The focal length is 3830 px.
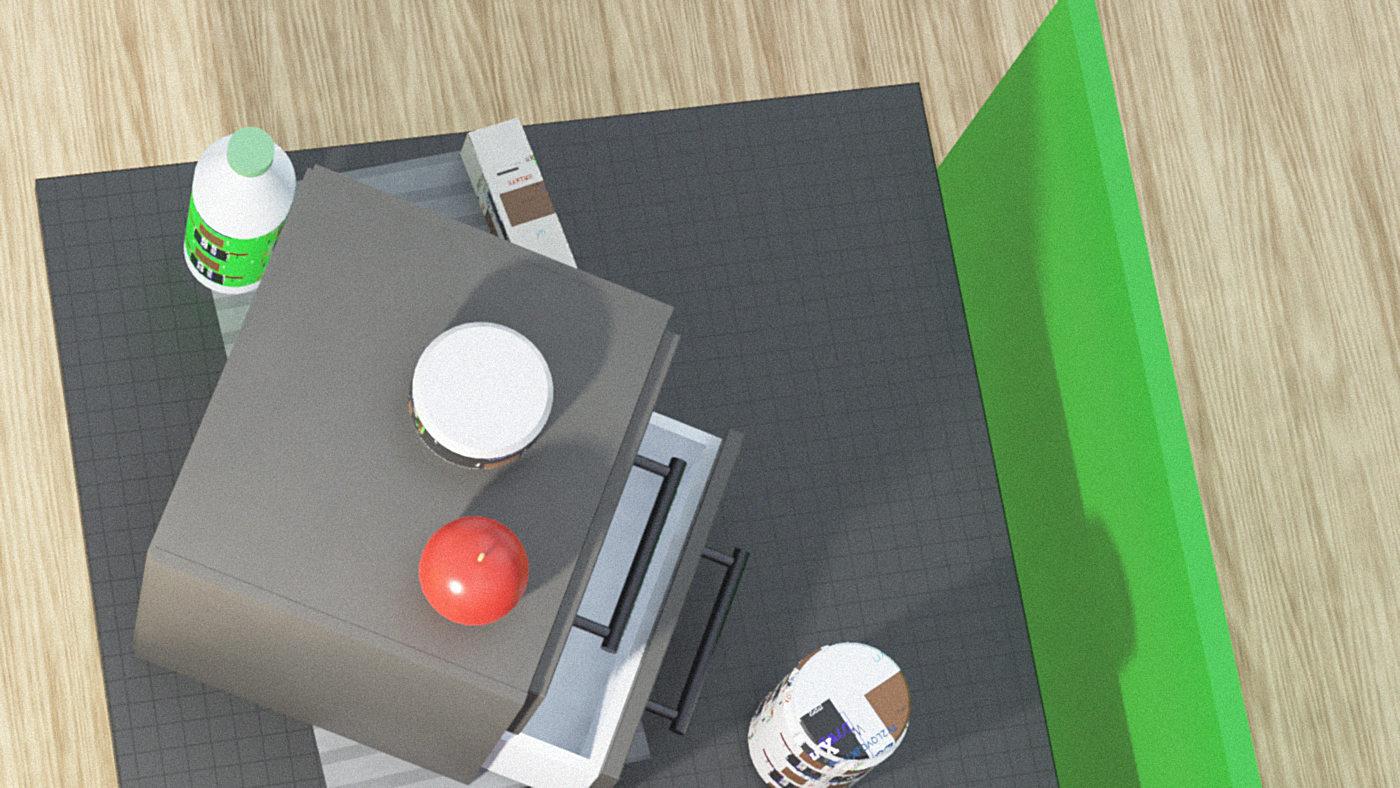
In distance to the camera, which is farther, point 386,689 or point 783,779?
point 783,779

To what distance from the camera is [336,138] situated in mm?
3306

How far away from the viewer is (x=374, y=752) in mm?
2556

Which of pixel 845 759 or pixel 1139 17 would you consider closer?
pixel 845 759

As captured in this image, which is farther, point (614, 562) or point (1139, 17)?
point (1139, 17)

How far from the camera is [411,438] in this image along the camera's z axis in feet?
7.631

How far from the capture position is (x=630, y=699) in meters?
2.457

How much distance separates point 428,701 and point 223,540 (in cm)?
17.6

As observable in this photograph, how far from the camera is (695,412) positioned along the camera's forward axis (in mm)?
2659

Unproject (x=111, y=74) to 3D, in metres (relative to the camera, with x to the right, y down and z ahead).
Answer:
(-0.505, -0.274, 3.286)

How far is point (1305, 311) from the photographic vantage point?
3.422m

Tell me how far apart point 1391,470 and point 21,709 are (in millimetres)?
1212

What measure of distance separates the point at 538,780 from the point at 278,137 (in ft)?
3.064

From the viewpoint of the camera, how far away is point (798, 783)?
2545 millimetres

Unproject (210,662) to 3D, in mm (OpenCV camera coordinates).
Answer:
(-317, 174, 2484)

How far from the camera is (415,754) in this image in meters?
2.527

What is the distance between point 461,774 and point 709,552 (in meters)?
0.221
